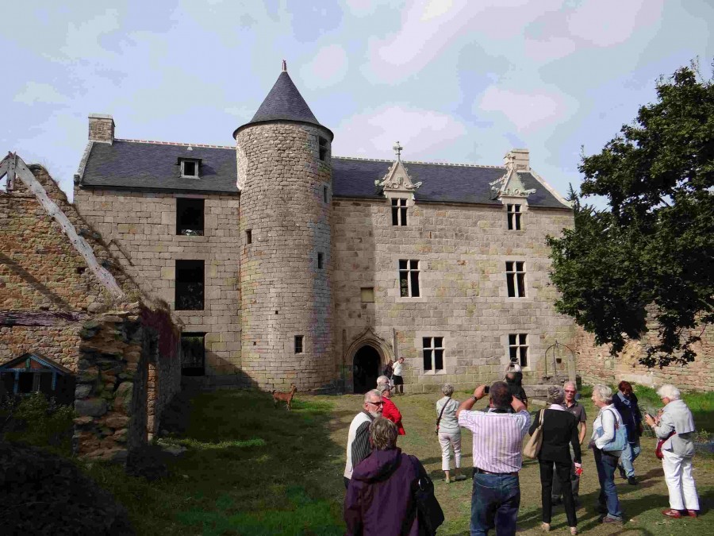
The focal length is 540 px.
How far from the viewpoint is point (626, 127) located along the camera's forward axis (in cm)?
1225

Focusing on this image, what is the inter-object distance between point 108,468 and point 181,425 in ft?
16.6

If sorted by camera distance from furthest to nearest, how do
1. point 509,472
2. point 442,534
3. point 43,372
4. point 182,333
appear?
point 182,333
point 43,372
point 442,534
point 509,472

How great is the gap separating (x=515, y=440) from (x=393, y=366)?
16.4m

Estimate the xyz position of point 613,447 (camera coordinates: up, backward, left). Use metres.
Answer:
(-2.22, -6.66, -3.18)

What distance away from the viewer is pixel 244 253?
2072 cm

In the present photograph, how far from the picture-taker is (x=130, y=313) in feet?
29.5

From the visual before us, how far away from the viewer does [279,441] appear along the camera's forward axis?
488 inches

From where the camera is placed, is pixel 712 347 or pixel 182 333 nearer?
pixel 712 347

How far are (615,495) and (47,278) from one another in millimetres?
13699

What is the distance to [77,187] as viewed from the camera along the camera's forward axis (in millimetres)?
19625

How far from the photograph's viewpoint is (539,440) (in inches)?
252

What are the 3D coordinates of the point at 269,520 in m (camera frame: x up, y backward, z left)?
(-3.28, -6.98, 1.14)

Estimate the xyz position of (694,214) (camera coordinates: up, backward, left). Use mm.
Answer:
(1033, -10430, -6561)

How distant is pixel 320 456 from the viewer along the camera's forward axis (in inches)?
441

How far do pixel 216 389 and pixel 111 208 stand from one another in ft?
25.4

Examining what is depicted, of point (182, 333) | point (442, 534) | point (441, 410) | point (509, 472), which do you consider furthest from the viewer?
point (182, 333)

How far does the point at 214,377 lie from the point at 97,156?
33.3 feet

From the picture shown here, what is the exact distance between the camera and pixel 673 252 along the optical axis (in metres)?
10.5

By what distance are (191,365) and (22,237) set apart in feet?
33.2

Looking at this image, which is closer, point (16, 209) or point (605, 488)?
point (605, 488)

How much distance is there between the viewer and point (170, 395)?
14828 millimetres

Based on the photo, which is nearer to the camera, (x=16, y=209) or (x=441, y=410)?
(x=441, y=410)
